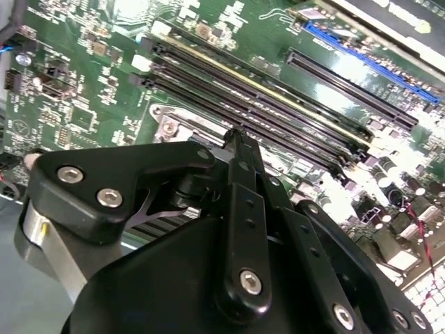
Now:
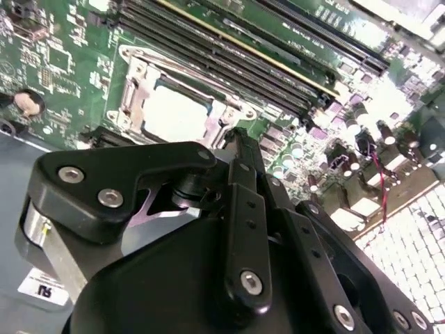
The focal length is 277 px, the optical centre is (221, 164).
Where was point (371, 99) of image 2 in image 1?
[398, 153]
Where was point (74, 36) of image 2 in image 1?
[103, 96]
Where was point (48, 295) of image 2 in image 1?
out of view
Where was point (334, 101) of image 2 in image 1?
[369, 155]
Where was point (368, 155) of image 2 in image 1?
[402, 207]
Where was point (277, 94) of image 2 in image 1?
[309, 149]
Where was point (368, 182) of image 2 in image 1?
[401, 234]
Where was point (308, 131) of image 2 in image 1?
[344, 186]
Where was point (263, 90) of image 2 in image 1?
[294, 145]
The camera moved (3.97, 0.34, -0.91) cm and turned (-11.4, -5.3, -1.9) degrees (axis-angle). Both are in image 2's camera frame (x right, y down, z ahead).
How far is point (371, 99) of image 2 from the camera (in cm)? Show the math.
Same point in image 1: (398, 153)
Lens distortion: small
Without the rotation = (398, 153) rotated by (11.4, 5.3, 1.9) degrees = (443, 101)
Parallax in x = 443 − 371 = 72 px
Pixels from centre = 443 − 221 = 222 px
Depth = (focal length × move right − pixels from centre × move ahead) / parallax = (277 × 3.97 − 222 × (-0.91)) / 72 = (1099.69 − (-202.02)) / 72 = 1301.71 / 72 = 18.1 cm
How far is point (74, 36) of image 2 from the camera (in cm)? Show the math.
Same point in image 1: (103, 96)
Lens distortion: small
Without the rotation = (103, 96) rotated by (11.4, 5.3, 1.9) degrees = (128, 34)
Parallax in x = 128 − 74 = 54 px
Pixels from centre = 128 − 221 = -93 px
Depth = (focal length × move right − pixels from centre × move ahead) / parallax = (277 × 3.97 − (-93) × (-0.91)) / 54 = (1099.69 − 84.63) / 54 = 1015.06 / 54 = 18.8 cm
